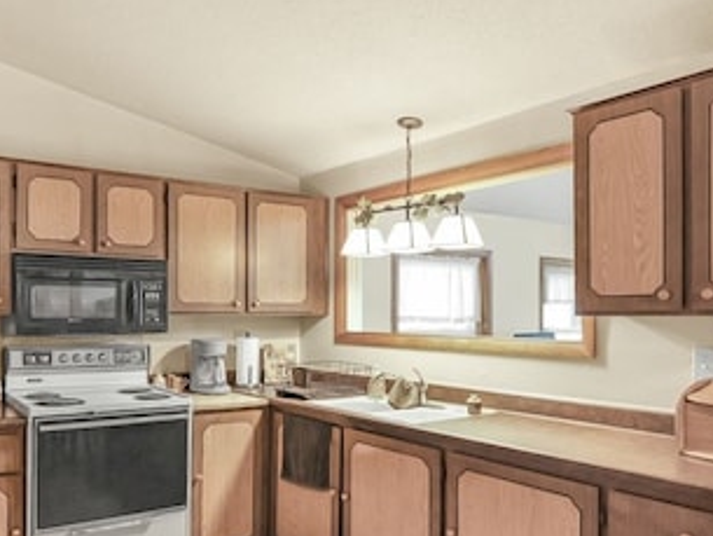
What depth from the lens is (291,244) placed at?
3.90 m

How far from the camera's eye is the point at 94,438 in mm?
2744

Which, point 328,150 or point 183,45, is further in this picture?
point 328,150

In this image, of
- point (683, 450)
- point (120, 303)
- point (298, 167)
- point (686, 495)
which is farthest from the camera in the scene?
point (298, 167)

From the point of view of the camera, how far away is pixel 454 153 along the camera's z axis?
10.8ft

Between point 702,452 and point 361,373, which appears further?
point 361,373

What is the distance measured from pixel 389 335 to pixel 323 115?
1.25 metres

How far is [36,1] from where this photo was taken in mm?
2546

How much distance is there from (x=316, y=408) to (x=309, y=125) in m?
1.46

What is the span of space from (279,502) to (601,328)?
1.78 m

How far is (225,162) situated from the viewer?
3983 mm

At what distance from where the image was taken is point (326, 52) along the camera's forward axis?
8.73 feet

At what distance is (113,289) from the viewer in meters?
3.20

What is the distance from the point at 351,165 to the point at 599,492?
2.44 meters

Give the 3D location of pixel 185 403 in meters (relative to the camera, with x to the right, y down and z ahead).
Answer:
(-0.84, 0.66, 3.04)

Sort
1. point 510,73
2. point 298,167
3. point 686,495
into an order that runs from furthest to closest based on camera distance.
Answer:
point 298,167 → point 510,73 → point 686,495

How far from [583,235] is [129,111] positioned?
99.1 inches

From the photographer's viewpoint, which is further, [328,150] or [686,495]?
[328,150]

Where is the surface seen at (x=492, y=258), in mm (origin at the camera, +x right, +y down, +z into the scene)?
(938, -58, 4825)

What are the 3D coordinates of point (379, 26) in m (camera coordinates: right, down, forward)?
(0.07, -0.87, 2.43)

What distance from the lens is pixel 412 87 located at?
9.45 ft

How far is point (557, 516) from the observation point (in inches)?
82.3

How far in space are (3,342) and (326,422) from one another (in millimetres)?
1700
